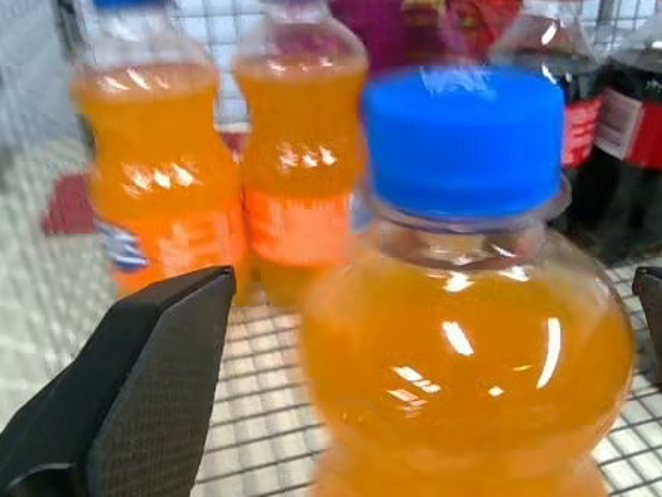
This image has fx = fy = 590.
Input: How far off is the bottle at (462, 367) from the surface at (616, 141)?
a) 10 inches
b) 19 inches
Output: a
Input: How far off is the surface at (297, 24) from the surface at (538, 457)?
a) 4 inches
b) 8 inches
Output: b
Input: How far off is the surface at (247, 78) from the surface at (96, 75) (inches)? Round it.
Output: 2 inches
